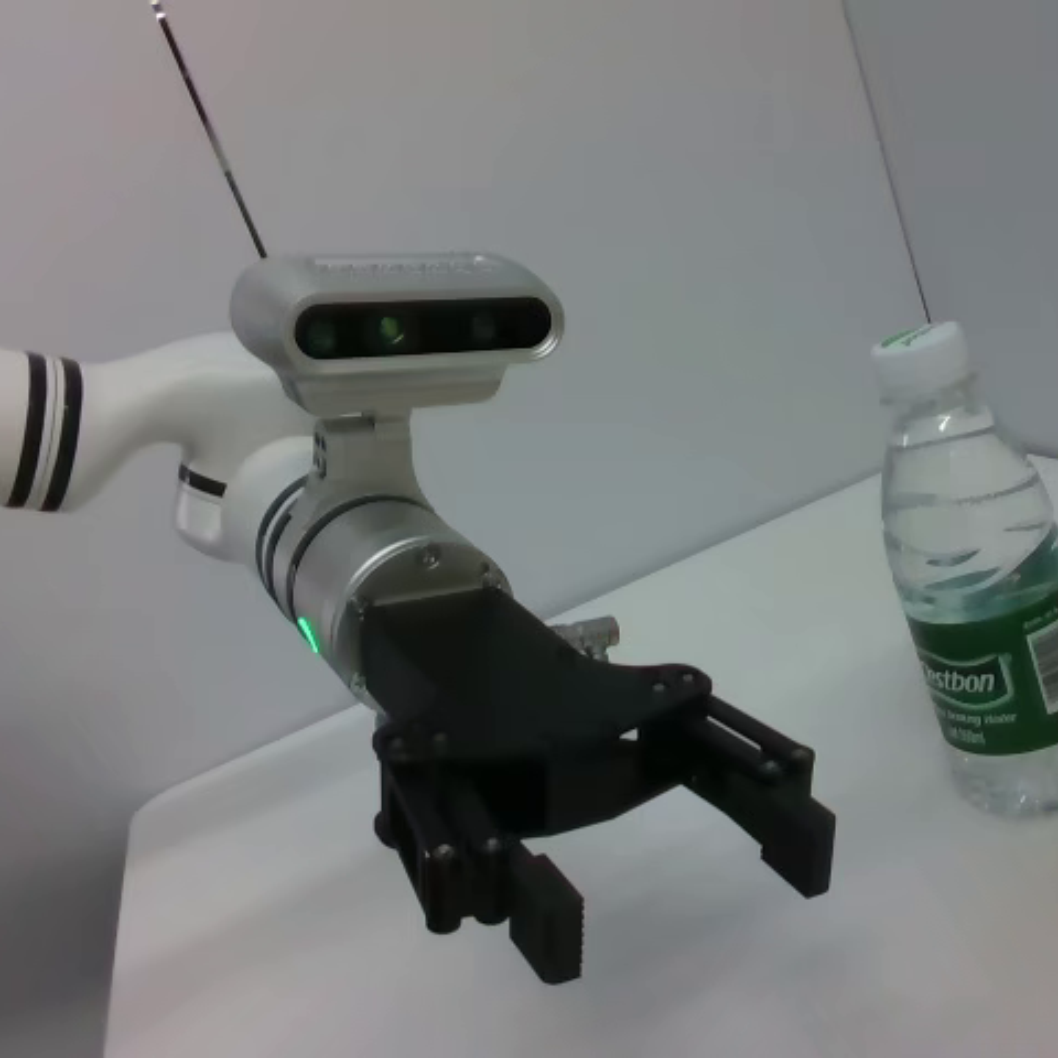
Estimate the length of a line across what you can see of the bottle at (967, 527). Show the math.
Real size ≈ 18.0 cm
Edges: (912, 332), (1049, 811)
Apparent size = √((1049 − 912)² + (811 − 332)²) = 498 px
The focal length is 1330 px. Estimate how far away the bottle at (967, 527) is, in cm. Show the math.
Distance = focal length × real size ÷ apparent size = 1330 × 18.0 ÷ 498 = 48.1 cm
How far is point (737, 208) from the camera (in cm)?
87.3
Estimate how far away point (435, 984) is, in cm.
51.7
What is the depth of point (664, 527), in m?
0.907
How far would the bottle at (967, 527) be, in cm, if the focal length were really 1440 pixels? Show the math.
Distance = focal length × real size ÷ apparent size = 1440 × 18.0 ÷ 498 = 52.0 cm
